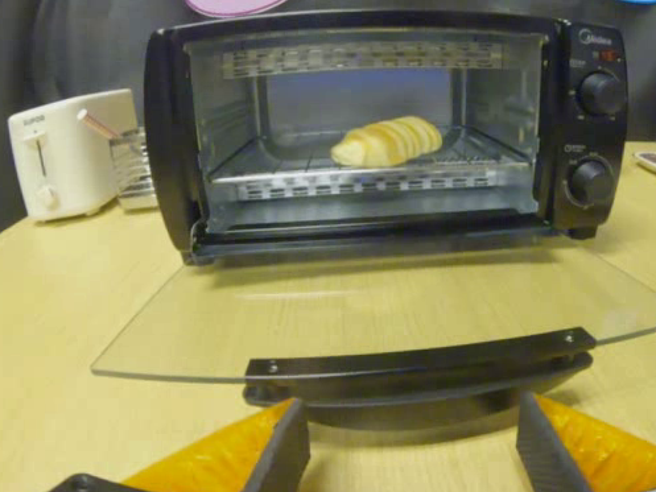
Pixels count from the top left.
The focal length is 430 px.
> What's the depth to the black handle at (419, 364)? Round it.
Approximately 16 centimeters
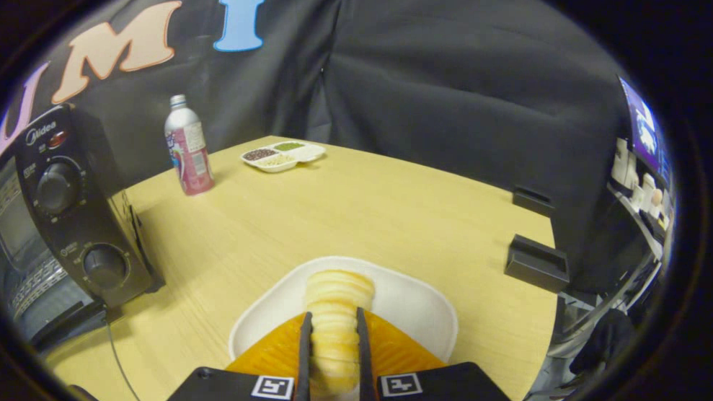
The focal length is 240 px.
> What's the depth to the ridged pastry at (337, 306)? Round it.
Approximately 12 centimeters
